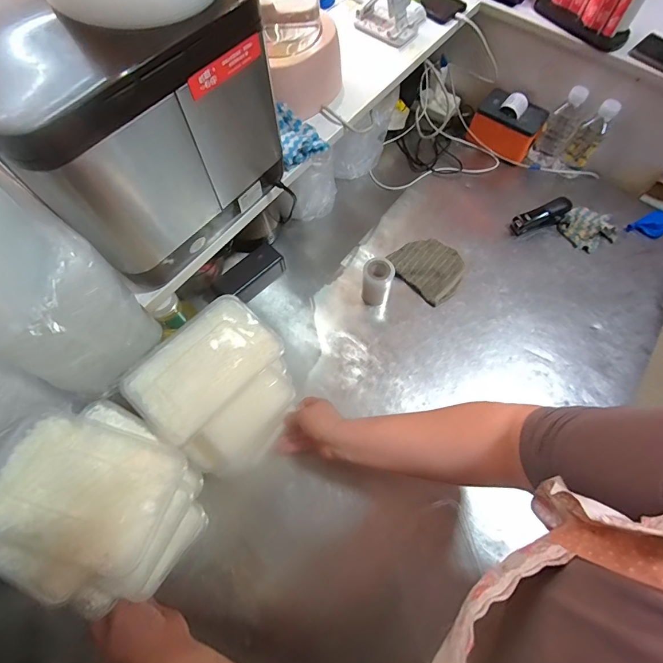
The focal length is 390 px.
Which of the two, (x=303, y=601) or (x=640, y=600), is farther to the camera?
(x=303, y=601)

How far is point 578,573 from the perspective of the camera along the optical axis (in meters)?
0.239

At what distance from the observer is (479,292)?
28.33 inches

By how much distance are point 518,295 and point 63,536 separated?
0.727 meters

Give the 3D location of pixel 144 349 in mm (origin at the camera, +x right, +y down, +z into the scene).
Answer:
(-231, 21, 499)

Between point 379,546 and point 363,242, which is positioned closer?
point 379,546

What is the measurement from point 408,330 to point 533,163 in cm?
48.4

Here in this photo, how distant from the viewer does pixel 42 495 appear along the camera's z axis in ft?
1.267

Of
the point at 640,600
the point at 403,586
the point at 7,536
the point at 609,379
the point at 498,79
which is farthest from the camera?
the point at 498,79

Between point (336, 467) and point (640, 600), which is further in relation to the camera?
point (336, 467)

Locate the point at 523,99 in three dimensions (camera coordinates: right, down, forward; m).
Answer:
(0.397, -0.480, 0.767)

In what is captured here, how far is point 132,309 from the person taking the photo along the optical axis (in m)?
0.448

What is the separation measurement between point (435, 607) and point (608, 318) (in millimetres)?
558

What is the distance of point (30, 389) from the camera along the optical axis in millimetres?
411

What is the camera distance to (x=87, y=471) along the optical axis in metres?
0.399

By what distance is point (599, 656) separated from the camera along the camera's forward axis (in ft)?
0.686

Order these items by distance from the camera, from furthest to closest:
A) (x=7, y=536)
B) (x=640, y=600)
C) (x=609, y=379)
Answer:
1. (x=609, y=379)
2. (x=7, y=536)
3. (x=640, y=600)

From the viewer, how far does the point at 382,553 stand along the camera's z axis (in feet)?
1.857

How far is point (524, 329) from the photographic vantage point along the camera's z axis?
2.270 feet

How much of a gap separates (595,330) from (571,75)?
0.476 meters

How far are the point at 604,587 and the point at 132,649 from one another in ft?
1.501

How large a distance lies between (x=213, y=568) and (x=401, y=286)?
52.5cm

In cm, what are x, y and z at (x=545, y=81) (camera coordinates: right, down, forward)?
(41.8, -48.9, 71.9)
